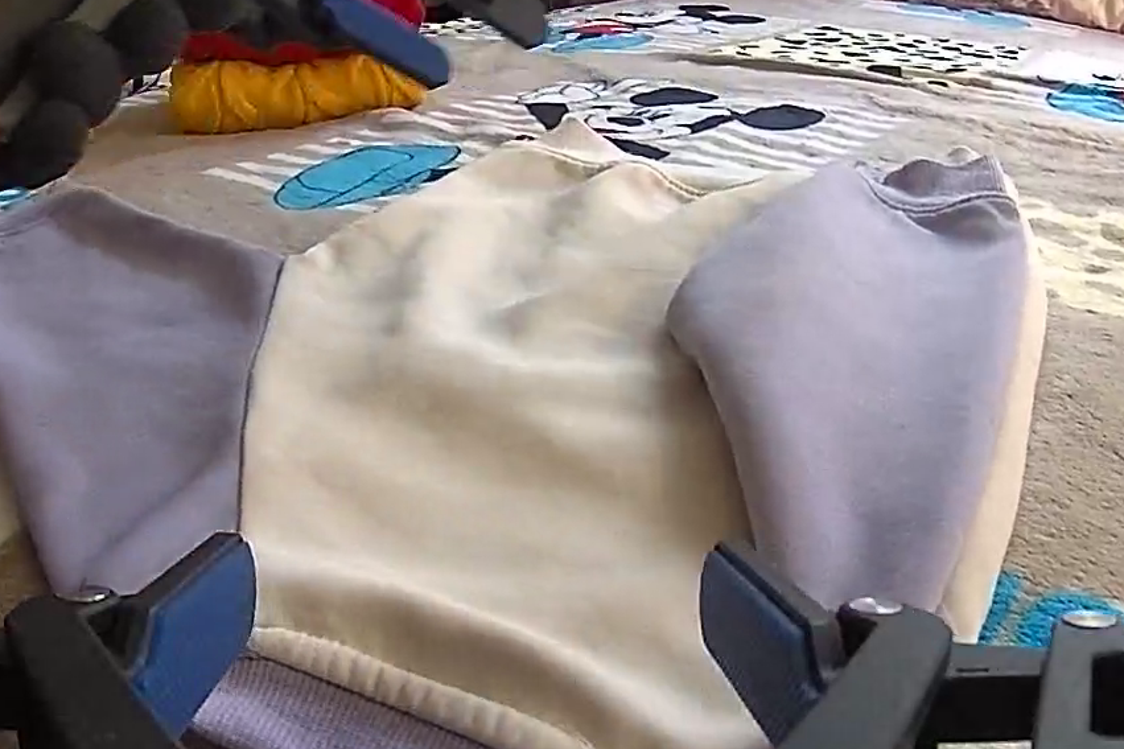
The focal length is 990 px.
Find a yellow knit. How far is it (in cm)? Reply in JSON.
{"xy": [208, 95], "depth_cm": 68.1}
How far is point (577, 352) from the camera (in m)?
0.32
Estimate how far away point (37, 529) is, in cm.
24.7
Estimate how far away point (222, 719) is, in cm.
18.0
